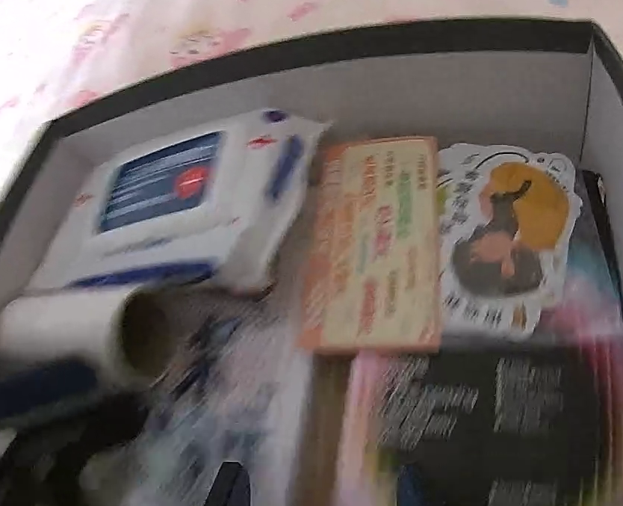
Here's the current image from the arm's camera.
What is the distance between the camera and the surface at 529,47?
approximately 16.9 cm
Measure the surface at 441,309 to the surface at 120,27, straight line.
approximately 52.3 cm
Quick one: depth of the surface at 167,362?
approximately 19.5 cm
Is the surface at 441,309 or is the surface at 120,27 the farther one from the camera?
the surface at 120,27
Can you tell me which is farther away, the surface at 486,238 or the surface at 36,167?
the surface at 36,167
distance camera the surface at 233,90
approximately 22.0 cm
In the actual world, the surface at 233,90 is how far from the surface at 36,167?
approximately 13.2 cm
